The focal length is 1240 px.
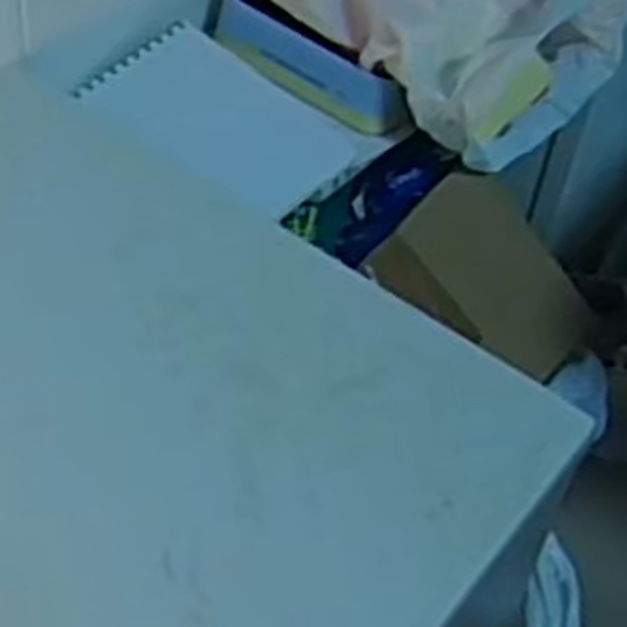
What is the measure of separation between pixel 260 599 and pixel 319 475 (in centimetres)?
8.3

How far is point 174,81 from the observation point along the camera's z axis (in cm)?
103.4

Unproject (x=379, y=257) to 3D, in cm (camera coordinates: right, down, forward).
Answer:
(5.3, -4.6, 100.4)

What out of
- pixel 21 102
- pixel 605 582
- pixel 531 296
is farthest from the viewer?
pixel 605 582

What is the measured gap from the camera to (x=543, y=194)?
49.89 inches

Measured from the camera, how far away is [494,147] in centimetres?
105.3

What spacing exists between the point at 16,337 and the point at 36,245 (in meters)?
0.079

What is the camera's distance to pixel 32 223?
0.818m

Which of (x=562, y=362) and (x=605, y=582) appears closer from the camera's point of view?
(x=562, y=362)

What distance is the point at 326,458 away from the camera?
0.717 metres

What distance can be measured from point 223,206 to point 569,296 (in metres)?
0.387

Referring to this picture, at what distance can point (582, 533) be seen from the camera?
1326 millimetres

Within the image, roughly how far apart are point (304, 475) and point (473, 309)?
38.6 cm

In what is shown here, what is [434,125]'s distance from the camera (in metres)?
0.978

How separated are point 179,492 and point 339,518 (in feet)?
0.294

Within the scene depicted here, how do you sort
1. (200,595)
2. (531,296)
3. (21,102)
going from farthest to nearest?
(531,296) → (21,102) → (200,595)

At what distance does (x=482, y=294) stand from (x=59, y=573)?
51.1 centimetres

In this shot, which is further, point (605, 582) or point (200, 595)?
point (605, 582)

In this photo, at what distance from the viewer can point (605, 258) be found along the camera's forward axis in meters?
1.488

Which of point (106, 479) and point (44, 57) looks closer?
point (106, 479)

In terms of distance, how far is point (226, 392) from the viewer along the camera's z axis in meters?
0.740

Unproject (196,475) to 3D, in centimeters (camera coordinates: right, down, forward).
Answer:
(-6.6, 9.0, 70.1)

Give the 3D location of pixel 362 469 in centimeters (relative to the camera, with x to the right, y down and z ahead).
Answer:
(2.8, 8.9, 71.7)
